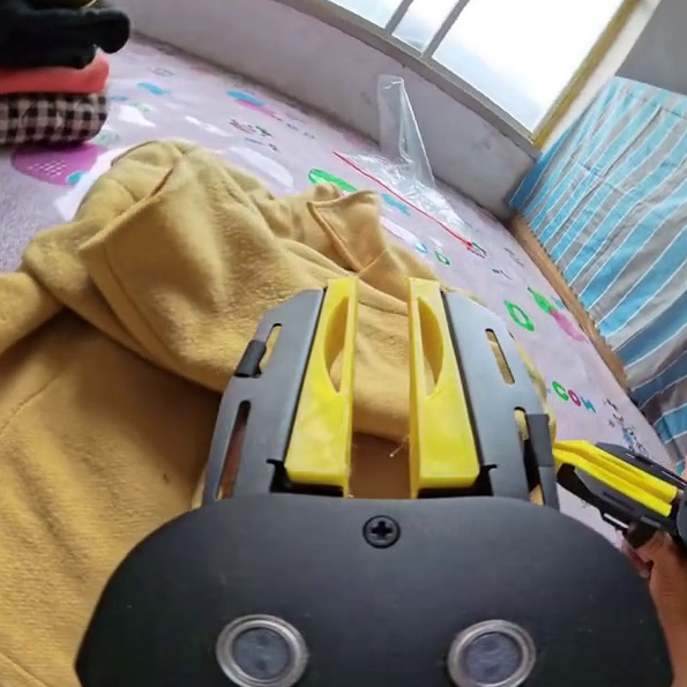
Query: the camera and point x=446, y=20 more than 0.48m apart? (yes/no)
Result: Yes
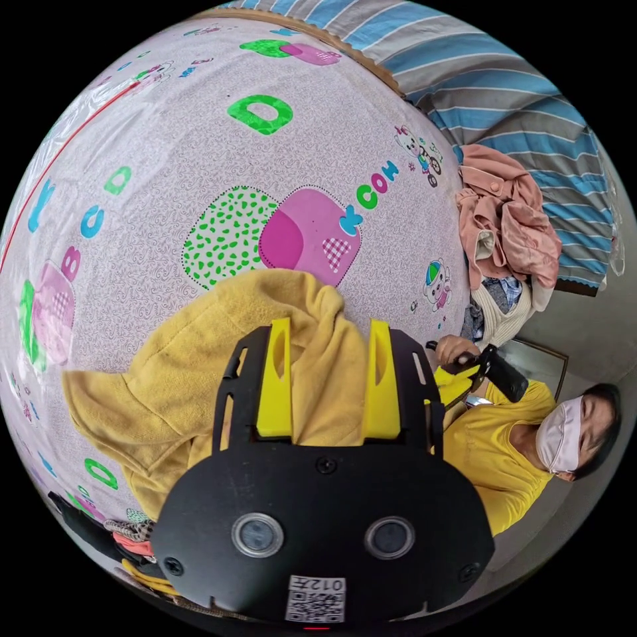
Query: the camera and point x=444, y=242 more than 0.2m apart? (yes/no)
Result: Yes
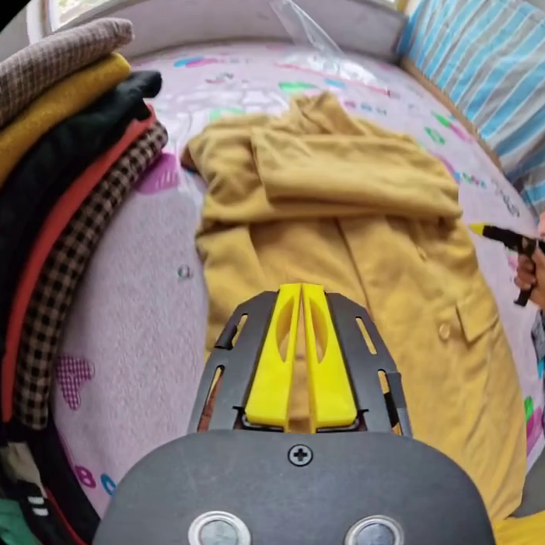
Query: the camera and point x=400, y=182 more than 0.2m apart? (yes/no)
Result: Yes
